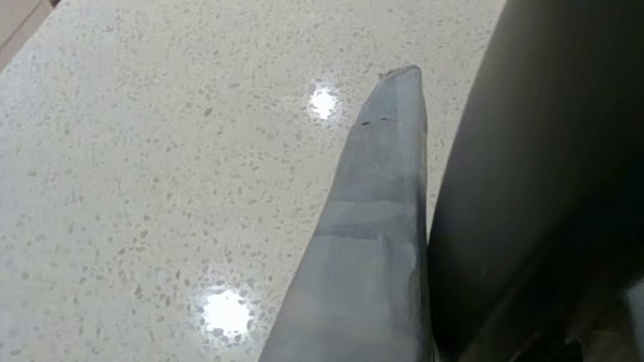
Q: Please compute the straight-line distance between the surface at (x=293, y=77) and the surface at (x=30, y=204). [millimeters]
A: 157 millimeters
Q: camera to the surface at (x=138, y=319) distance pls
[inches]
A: 13.7 inches
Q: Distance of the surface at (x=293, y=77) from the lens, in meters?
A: 0.424 meters
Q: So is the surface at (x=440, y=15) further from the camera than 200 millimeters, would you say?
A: Yes
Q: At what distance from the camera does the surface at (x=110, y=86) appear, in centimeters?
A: 43.9 centimeters
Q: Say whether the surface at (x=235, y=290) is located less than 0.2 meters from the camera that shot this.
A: No
